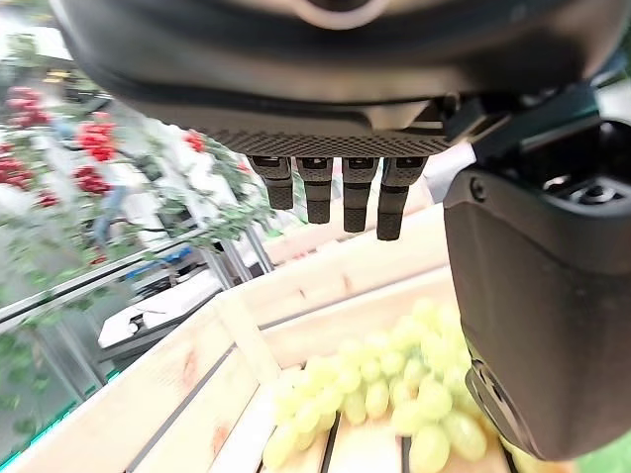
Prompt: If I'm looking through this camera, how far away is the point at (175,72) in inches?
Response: 1.9

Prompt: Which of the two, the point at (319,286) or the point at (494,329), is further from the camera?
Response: point at (319,286)

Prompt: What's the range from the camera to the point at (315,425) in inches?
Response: 9.8

